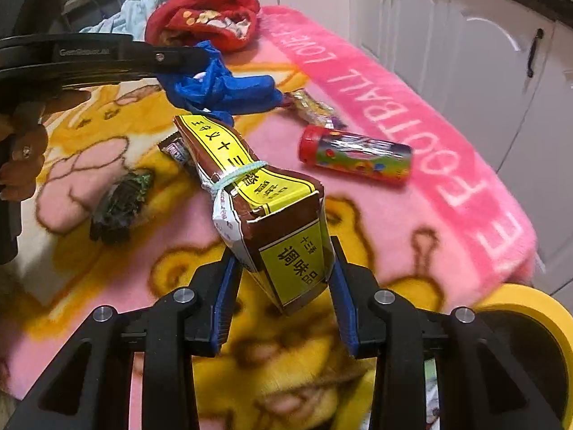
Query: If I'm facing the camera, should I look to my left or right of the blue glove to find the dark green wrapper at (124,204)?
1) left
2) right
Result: 2) right
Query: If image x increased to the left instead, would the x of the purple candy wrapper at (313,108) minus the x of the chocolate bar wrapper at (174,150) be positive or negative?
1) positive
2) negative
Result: 2) negative
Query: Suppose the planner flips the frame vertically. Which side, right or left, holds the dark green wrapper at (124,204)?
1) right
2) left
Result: 2) left
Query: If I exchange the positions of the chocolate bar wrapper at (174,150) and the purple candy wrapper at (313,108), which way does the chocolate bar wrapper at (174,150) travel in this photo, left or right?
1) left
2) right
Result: 2) right
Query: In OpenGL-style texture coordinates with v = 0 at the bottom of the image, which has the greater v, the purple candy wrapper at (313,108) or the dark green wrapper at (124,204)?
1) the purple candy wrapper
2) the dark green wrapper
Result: 1) the purple candy wrapper
